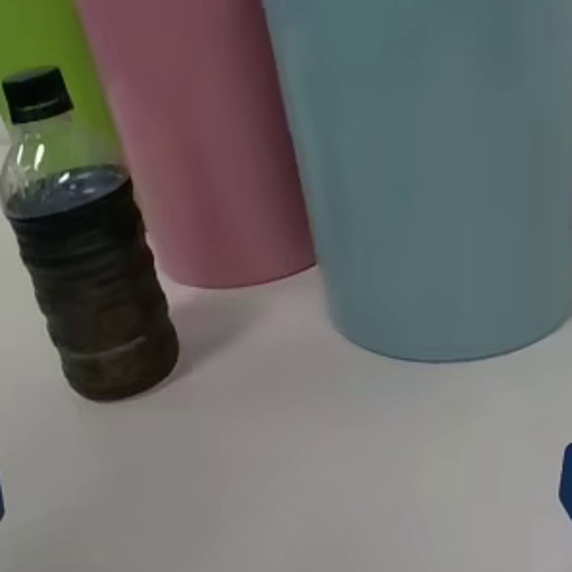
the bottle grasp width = 0.064 m
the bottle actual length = 0.183 m
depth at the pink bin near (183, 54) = 0.450 m
